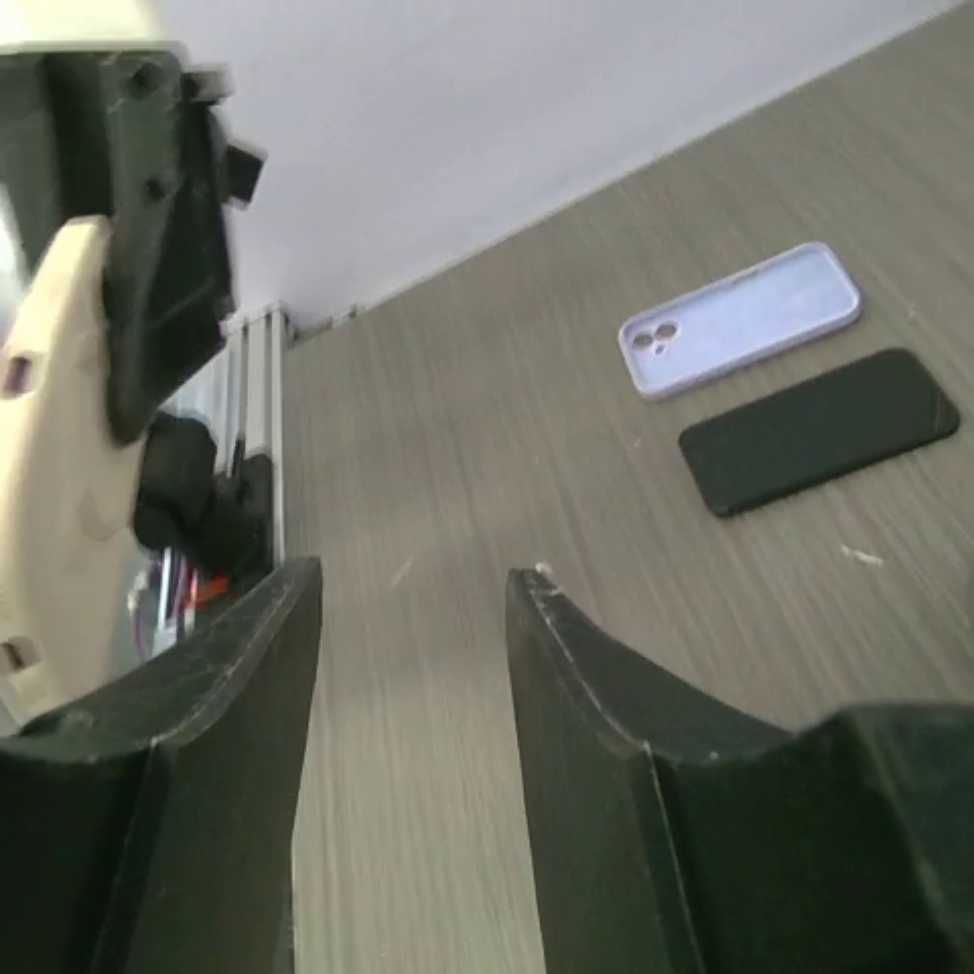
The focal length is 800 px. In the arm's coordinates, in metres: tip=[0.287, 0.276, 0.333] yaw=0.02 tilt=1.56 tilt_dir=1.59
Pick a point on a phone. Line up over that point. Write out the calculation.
Phone: at (879, 406)
Going straight down, the gripper lands at: (705, 908)
Offset right in the image ≈ 0.157 m
Offset up in the image ≈ 0.247 m
Image right, in the arm's axes = (cos(yaw), sin(yaw)) = (cos(0.02), sin(0.02)) = (1.000, 0.020)
Image up, in the arm's axes = (-sin(yaw), cos(yaw)) = (-0.020, 1.000)
Move = offset right × image right + offset up × image up = 0.157 × (1.000, 0.020) + 0.247 × (-0.020, 1.000) = (0.152, 0.250) m
Goal = tip + move = (0.287, 0.276) + (0.152, 0.250) = (0.439, 0.526) m
Length of the move = √(0.152² + 0.250²) = 0.293 m
Already lined up (within 0.02 m)? 0.293 ≥ 0.02, so no
